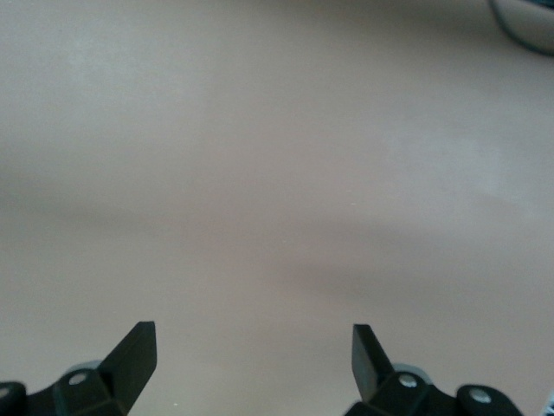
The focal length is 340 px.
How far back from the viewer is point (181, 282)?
557 millimetres

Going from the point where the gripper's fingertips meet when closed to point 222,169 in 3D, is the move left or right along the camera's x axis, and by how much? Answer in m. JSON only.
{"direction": "left", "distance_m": 0.078}

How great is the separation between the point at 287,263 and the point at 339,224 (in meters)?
0.108

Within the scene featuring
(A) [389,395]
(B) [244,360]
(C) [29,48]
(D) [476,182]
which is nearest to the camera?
(A) [389,395]

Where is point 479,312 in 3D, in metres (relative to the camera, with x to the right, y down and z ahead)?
(0.361, 0.186, 0.600)

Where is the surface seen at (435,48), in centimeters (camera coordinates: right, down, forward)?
(23.9, -24.4, 50.6)

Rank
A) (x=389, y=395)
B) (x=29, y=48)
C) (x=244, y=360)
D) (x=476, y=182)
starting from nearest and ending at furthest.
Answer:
(x=389, y=395), (x=29, y=48), (x=476, y=182), (x=244, y=360)

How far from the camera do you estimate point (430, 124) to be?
52.8 cm

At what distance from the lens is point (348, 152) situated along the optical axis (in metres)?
0.530

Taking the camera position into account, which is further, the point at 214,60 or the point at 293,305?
the point at 293,305

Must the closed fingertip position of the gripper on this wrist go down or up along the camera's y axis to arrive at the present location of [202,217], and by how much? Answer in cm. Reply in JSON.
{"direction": "up", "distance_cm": 4.7}

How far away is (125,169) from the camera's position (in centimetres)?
51.5

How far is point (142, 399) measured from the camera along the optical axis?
59.8 centimetres

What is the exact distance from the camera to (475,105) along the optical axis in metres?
0.526

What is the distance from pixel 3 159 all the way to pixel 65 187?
95mm

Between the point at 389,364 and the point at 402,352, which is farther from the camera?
the point at 402,352

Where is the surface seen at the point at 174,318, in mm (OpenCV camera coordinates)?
(-179, 186, 569)

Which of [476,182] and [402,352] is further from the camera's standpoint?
[402,352]

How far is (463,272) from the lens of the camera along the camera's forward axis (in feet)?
1.911

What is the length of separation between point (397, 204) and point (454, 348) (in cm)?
30.1

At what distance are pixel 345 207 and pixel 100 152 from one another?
392 mm

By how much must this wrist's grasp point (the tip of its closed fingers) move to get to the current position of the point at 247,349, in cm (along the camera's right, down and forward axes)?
(-4.6, 18.7, 42.5)

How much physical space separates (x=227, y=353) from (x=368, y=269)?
28.7 cm

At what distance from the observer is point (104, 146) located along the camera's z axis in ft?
1.662

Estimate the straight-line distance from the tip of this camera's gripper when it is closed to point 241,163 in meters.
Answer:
0.386

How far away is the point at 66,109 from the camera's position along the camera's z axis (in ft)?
1.617

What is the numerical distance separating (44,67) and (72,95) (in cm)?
5.2
